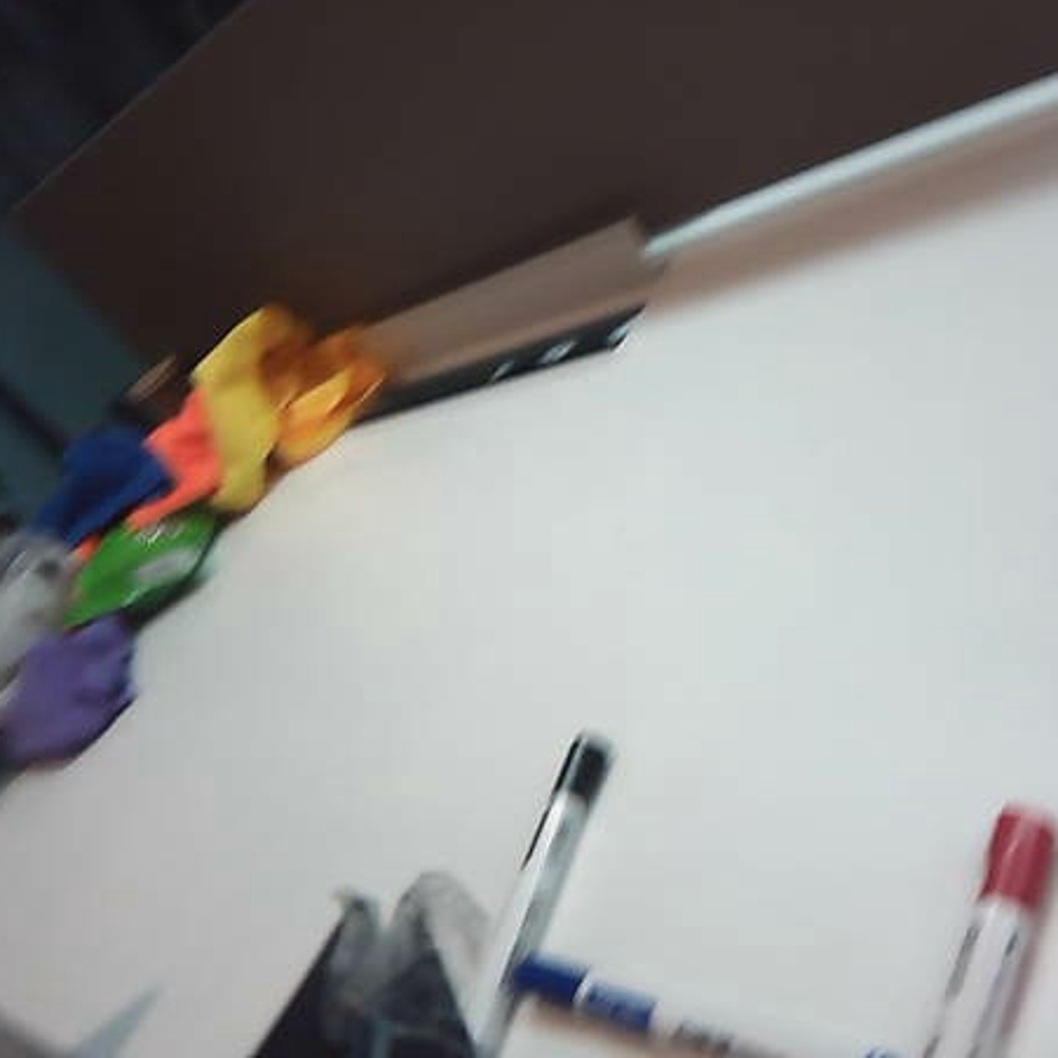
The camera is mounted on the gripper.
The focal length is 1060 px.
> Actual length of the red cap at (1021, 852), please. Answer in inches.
1.1 in
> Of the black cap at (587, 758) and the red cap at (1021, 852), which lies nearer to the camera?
the red cap
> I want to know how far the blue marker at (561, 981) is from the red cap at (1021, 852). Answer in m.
0.157 m
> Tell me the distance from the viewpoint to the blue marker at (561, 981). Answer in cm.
37.0 cm
